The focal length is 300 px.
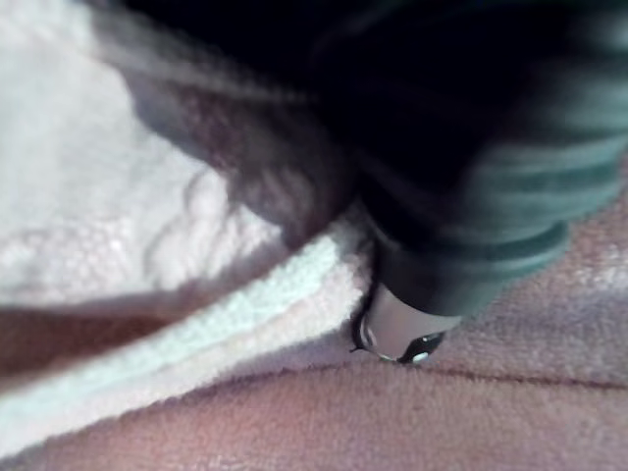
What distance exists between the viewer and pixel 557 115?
0.049 m

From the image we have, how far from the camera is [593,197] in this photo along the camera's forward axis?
0.064 meters

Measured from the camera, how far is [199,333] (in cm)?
9.2

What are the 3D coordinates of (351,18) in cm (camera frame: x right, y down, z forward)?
(0.7, -5.3, 6.9)

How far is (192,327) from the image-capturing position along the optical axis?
0.301ft

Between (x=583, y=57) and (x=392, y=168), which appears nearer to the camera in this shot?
(x=583, y=57)

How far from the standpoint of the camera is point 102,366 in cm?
10.1

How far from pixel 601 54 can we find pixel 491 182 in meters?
0.028

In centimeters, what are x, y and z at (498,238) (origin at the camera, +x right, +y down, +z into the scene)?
(4.9, -0.2, 8.2)

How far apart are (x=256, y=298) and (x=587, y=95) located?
8.5 cm

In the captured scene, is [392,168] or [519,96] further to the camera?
[392,168]

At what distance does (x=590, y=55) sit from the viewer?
0.049 m

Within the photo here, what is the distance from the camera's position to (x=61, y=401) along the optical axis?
0.354 ft

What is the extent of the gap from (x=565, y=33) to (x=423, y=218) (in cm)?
4.0

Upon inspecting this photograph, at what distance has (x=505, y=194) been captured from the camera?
70mm

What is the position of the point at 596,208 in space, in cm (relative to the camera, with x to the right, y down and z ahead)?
(7.2, -1.0, 7.8)

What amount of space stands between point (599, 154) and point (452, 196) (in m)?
0.026

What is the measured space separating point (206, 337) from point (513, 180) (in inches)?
3.63

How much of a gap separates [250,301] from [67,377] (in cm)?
7.6

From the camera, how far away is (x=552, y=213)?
7.0 centimetres
